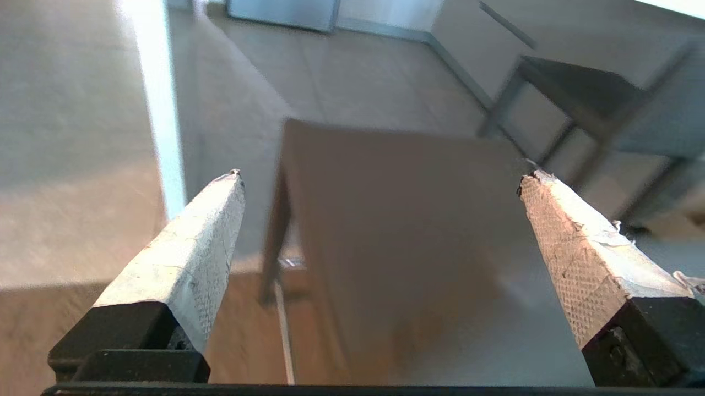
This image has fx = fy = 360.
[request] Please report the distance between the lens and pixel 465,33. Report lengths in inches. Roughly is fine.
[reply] The camera is 82in from pixel 465,33.
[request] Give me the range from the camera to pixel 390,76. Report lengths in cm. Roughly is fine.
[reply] Close to 210cm.
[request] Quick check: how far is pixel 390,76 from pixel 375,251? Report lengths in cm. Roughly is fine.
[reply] Close to 189cm.
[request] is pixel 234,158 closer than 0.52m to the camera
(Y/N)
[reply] N.
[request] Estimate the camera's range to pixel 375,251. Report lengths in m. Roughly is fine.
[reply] I'd estimate 0.40m.
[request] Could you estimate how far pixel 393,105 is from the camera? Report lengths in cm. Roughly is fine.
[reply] Maybe 187cm.
